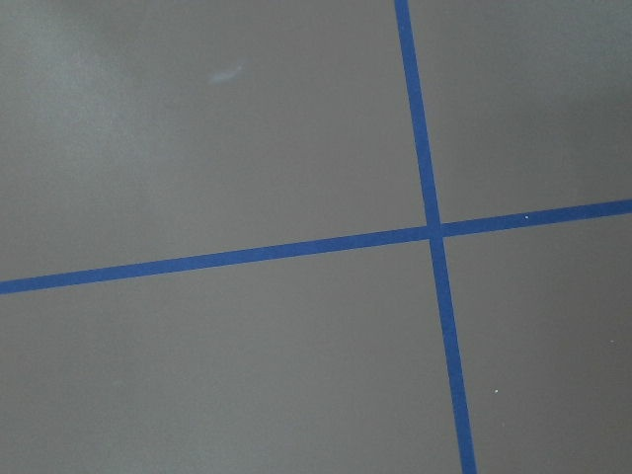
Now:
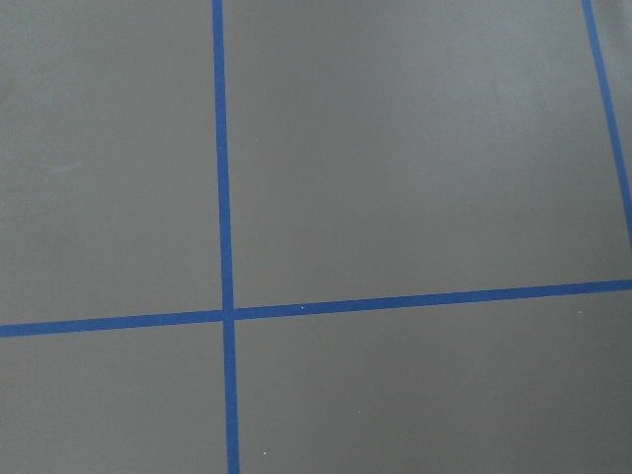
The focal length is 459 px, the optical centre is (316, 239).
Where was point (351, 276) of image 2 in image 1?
[585, 173]
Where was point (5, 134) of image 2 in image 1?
[154, 43]
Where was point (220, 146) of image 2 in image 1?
[403, 26]
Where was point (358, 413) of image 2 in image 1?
[608, 341]
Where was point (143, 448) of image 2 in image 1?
[353, 387]
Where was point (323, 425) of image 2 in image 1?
[564, 356]
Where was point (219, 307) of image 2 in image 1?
[423, 223]
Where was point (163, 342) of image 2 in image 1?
[362, 267]
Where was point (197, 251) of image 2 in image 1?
[390, 158]
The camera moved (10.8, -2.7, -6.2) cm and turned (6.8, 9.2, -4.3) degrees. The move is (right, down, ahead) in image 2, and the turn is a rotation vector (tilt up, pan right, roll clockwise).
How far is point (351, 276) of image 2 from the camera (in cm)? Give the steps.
Match in image 1: (585, 173)
Lens distortion: small
With the camera's turn undone = (585, 173) rotated by (-6.8, -9.2, 4.3) degrees = (494, 247)
Parallax in x = 494 - 351 = 143 px
Pixels from centre = 494 - 316 = 178 px
Depth = (focal length * move right - pixels from centre * move ahead) / parallax = (459 * 10.8 - 178 * (-6.2)) / 143 = (4957.2 - (-1103.6)) / 143 = 6060.8 / 143 = 42.4 cm
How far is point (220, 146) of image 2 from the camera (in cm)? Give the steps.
Match in image 1: (403, 26)
Lens distortion: small
With the camera's turn undone = (403, 26) rotated by (-6.8, -9.2, 4.3) degrees = (339, 96)
Parallax in x = 339 - 220 = 119 px
Pixels from centre = 339 - 316 = 23 px
Depth = (focal length * move right - pixels from centre * move ahead) / parallax = (459 * 10.8 - 23 * (-6.2)) / 119 = (4957.2 - (-142.6)) / 119 = 5099.8 / 119 = 42.9 cm
